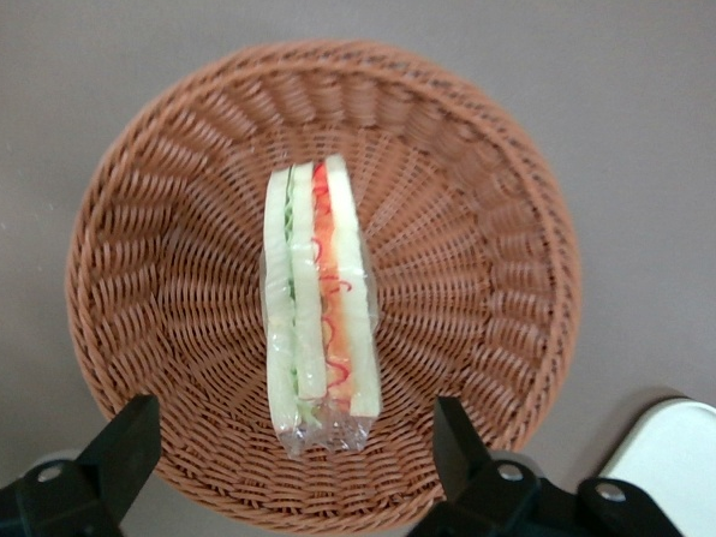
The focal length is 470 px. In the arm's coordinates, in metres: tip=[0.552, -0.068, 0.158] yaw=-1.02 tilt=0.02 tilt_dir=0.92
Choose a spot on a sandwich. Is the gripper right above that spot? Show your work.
Sandwich: pixel (316, 304)
Going straight down, the gripper lands at: (306, 365)
Offset right in the image ≈ 0.004 m
Offset up in the image ≈ 0.022 m
Image right, in the arm's axes = (cos(yaw), sin(yaw)) = (cos(-1.02), sin(-1.02)) = (0.523, -0.852)
Image up, in the arm's axes = (-sin(yaw), cos(yaw)) = (0.852, 0.523)
Move = offset right × image right + offset up × image up = 0.004 × (0.523, -0.852) + 0.022 × (0.852, 0.523) = (0.021, 0.008) m
New position = tip + move = (0.552, -0.068) + (0.021, 0.008) = (0.573, -0.060) m
Distance to move = √(0.021² + 0.008²) = 0.022 m
Lined up (within 0.02 m)? 0.022 ≥ 0.02, so no
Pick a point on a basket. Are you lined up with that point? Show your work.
Basket: pixel (163, 284)
Going straight down, the gripper lands at: (306, 365)
Offset right in the image ≈ -0.100 m
Offset up in the image ≈ 0.012 m
Image right, in the arm's axes = (cos(yaw), sin(yaw)) = (cos(-1.02), sin(-1.02)) = (0.523, -0.852)
Image up, in the arm's axes = (-sin(yaw), cos(yaw)) = (0.852, 0.523)
Move = offset right × image right + offset up × image up = -0.100 × (0.523, -0.852) + 0.012 × (0.852, 0.523) = (-0.042, 0.091) m
New position = tip + move = (0.552, -0.068) + (-0.042, 0.091) = (0.510, 0.023) m
Distance to move = √((-0.042)² + 0.091²) = 0.100 m
Lined up (within 0.02 m)? 0.100 ≥ 0.02, so no
